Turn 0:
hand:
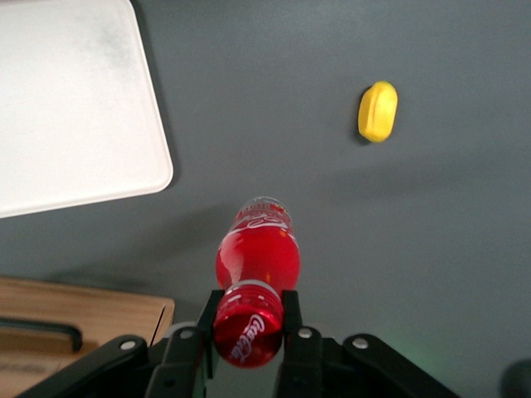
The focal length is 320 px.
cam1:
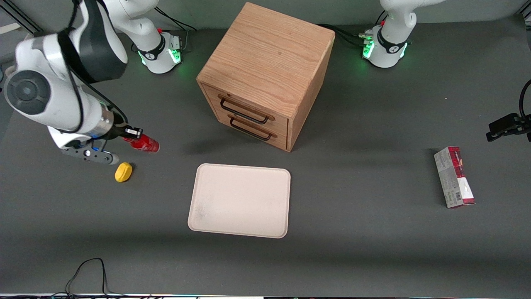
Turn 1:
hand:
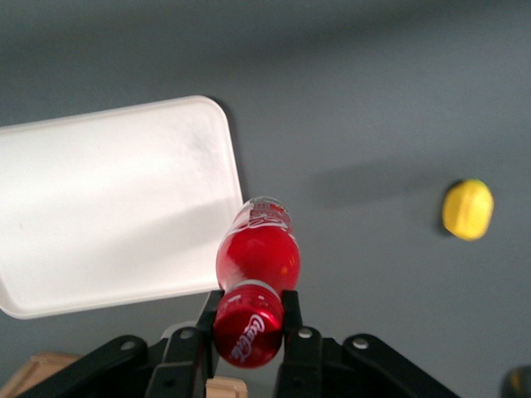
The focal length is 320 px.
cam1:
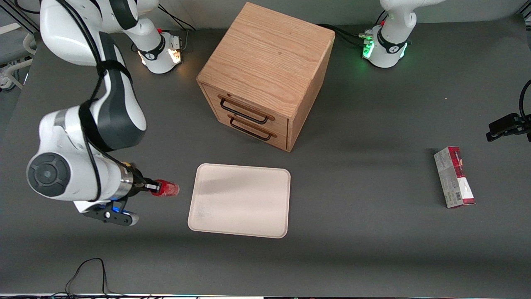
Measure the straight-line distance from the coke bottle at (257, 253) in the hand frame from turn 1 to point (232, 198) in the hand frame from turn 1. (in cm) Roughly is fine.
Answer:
Straight line: 27 cm.
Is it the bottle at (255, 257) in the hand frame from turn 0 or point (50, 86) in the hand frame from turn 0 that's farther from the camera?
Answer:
point (50, 86) in the hand frame from turn 0
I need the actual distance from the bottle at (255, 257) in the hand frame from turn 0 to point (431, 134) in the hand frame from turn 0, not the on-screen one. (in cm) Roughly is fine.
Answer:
Close to 43 cm.
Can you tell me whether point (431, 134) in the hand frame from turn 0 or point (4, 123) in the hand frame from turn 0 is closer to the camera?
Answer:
Point (4, 123) in the hand frame from turn 0 is closer.
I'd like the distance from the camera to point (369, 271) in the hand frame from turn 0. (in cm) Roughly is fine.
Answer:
Close to 56 cm.
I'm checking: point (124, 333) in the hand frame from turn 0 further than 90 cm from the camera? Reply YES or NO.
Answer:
NO.
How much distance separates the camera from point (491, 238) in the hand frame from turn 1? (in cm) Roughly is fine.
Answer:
47 cm.
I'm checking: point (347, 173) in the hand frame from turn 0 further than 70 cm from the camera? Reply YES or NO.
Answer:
NO.
